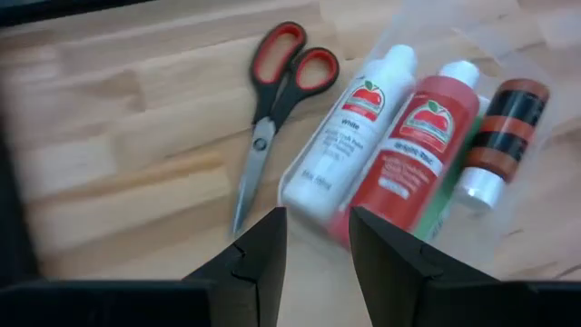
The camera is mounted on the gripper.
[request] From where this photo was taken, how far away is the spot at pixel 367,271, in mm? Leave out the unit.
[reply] 88
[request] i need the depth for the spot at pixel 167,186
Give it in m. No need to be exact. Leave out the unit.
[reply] 0.24
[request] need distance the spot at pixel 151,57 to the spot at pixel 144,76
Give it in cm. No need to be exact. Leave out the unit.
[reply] 2
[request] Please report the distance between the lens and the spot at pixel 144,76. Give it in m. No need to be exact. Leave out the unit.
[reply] 0.25
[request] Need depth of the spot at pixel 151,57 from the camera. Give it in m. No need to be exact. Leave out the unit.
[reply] 0.26
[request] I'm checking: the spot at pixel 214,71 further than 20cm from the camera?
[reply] Yes.
